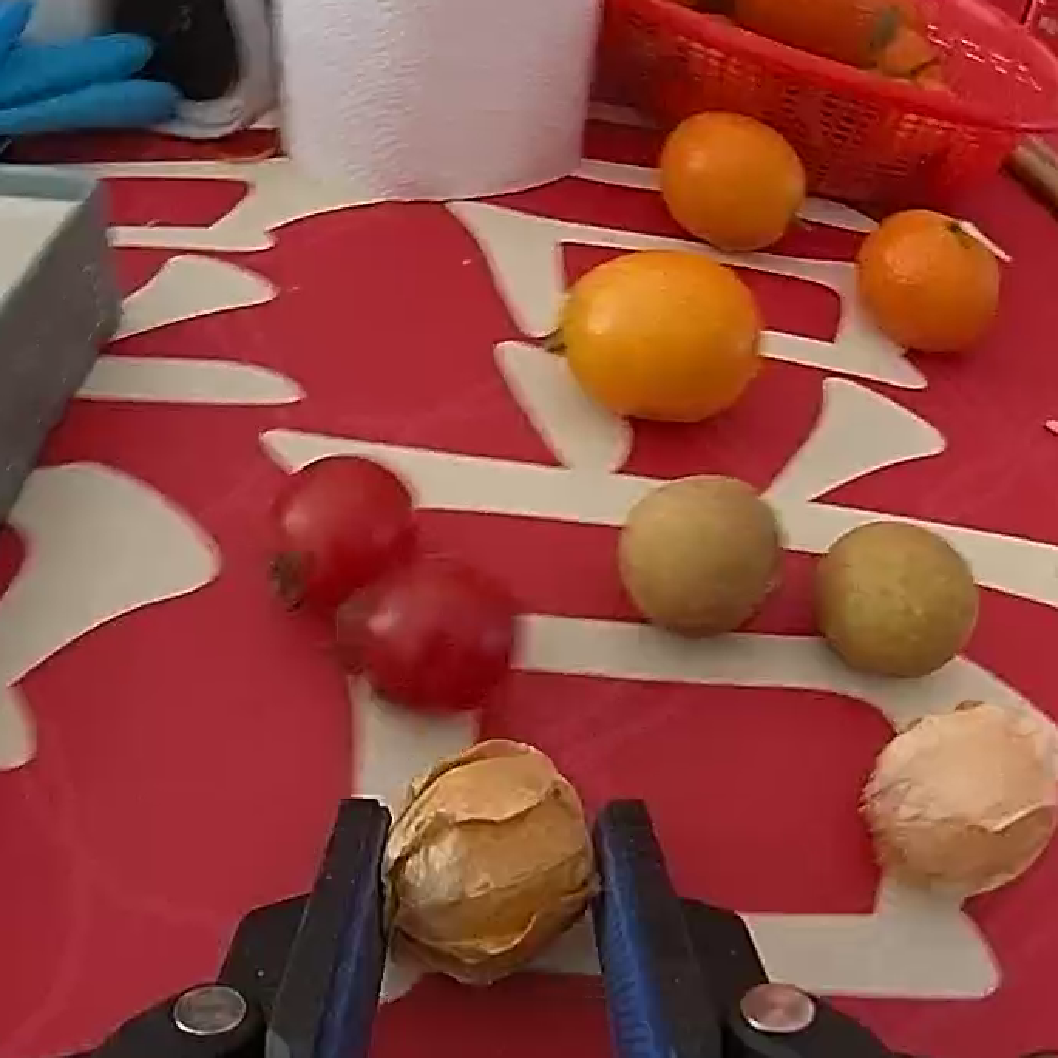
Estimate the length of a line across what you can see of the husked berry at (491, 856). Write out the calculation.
Actual size ≈ 3.0 cm
Edge pixels: (491, 740), (491, 980)
Size in pixels = 980 - 740 = 240 px
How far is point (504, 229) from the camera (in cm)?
21.6
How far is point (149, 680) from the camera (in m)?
0.14
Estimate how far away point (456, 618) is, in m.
0.13
